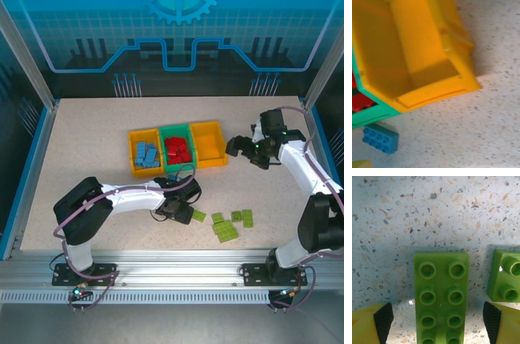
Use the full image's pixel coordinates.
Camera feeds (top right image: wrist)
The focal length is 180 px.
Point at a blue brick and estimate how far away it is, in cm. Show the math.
Pixel: (380, 138)
Edge pixels: (376, 148), (385, 127)
Span in the image = √((385 − 376)² + (148 − 127)²) = 23 px
True span ≈ 3.6 cm
Distance from the camera = focal length × true span / span in the image = 180 × 3.6 / 23 = 28.2 cm
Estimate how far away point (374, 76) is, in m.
0.214
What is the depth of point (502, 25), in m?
0.207
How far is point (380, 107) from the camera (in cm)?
25.1
